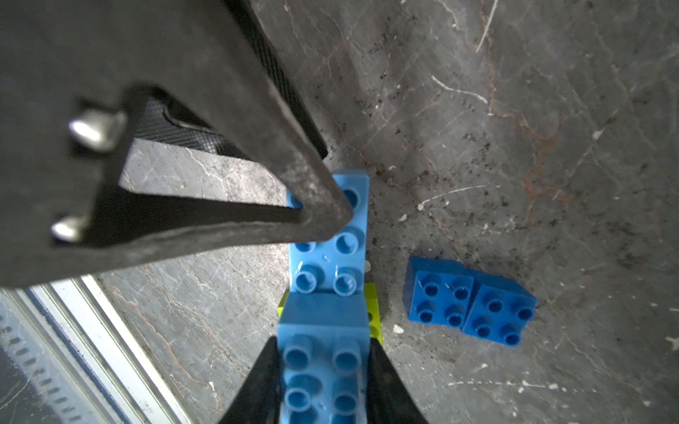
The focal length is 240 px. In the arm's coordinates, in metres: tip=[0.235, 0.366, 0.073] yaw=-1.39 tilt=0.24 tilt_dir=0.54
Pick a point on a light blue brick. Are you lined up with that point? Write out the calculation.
Light blue brick: pixel (322, 366)
Going straight down, the gripper lands at: (329, 348)
Error right in the picture ~ -0.001 m
Error up in the picture ~ 0.004 m
Picture right, in the arm's axes = (cos(yaw), sin(yaw)) = (cos(-1.39), sin(-1.39)) = (0.180, -0.984)
Picture up, in the arm's axes = (-sin(yaw), cos(yaw)) = (0.984, 0.180)
Move = error right * picture right + error up * picture up = -0.001 * (0.180, -0.984) + 0.004 * (0.984, 0.180) = (0.004, 0.002) m
Target = tip + move = (0.235, 0.366) + (0.004, 0.002) = (0.239, 0.368) m
Distance to move = sqrt(0.004**2 + 0.002**2) = 0.004 m
Lined up (within 0.02 m)? 0.004 < 0.02, so yes
